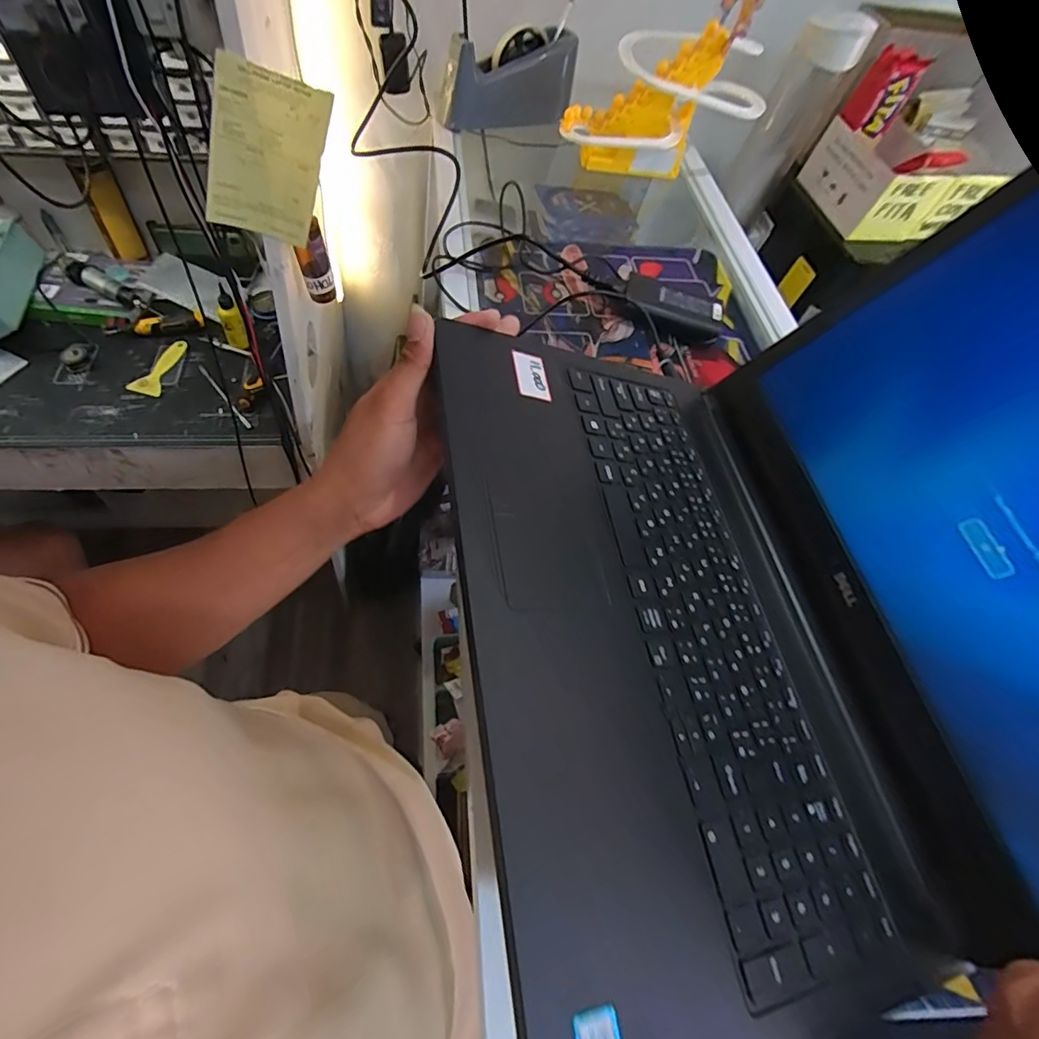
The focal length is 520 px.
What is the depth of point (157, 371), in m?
0.868
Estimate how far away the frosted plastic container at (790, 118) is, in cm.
77.8
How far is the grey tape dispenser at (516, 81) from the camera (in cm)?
80.1
